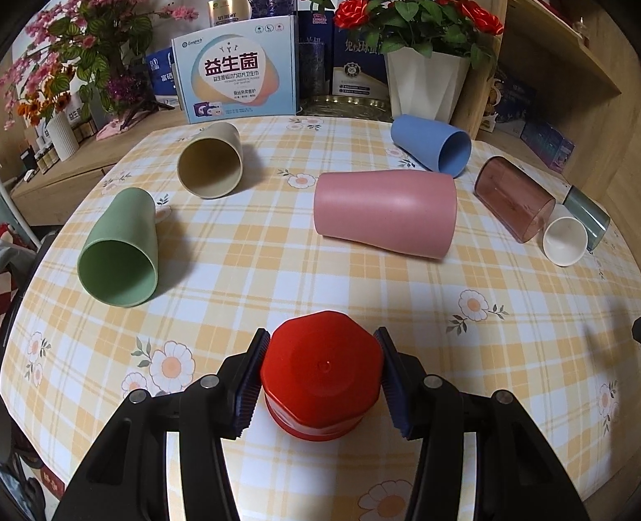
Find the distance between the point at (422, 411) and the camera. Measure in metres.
It's about 0.07 m away.
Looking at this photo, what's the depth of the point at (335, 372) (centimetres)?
Somewhere near 9 cm.
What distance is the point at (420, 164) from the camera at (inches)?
That's 12 in.
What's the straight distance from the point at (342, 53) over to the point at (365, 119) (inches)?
Roughly 9 in.
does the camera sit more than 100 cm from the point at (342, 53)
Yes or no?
No
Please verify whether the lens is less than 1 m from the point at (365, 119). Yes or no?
Yes
